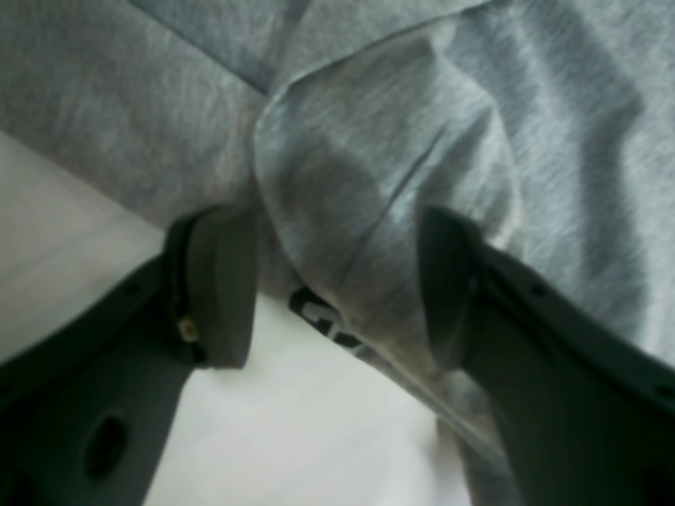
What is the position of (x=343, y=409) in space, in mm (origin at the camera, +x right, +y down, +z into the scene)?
(3, 69, 170)

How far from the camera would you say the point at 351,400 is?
170 mm

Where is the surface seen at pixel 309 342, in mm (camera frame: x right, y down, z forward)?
(-12, 39, 168)

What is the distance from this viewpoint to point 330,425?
17.0 centimetres

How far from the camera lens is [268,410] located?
6.56 inches

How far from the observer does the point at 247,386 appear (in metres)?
0.17

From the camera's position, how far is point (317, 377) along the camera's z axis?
16.9 centimetres

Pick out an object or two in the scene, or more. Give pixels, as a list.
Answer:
- shirt (377, 182)

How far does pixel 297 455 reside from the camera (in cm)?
16.8

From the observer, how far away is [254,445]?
166 mm

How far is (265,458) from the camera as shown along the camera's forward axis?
16.6 centimetres
